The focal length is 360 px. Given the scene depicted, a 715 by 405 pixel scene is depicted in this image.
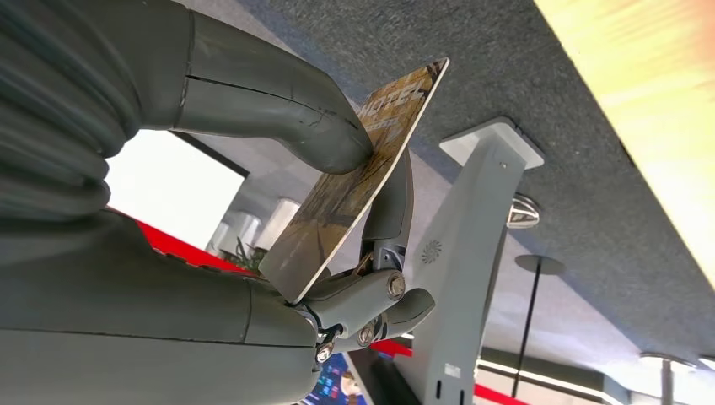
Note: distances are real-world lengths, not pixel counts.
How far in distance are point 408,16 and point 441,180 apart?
0.90 m

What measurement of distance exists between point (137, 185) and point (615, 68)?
2.61m

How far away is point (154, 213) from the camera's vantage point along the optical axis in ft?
7.73

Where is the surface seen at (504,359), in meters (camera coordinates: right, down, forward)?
(2.118, 2.193, 5.172)

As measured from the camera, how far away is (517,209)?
69.59 inches

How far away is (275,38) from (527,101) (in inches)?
36.68

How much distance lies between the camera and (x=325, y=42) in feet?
4.22

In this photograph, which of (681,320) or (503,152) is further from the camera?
(681,320)

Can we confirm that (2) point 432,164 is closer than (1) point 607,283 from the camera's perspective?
Yes

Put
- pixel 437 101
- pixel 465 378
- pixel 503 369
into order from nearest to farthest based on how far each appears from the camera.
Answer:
pixel 465 378 → pixel 437 101 → pixel 503 369

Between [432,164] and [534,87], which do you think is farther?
[432,164]

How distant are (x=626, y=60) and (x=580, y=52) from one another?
24mm

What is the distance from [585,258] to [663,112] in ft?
7.03

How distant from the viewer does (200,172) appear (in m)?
2.50

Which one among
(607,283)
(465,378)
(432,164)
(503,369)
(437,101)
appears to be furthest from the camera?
(503,369)

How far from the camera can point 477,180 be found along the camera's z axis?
1269mm

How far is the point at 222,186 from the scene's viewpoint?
2568 millimetres

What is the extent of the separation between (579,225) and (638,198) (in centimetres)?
34.3

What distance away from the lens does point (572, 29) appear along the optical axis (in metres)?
0.20

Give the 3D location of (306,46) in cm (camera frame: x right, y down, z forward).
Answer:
(-18.6, -59.0, 133.5)

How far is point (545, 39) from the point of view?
1000mm

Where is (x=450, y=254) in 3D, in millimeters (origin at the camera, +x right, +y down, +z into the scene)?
(303, 153, 1172)

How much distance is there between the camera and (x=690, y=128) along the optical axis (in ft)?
0.74
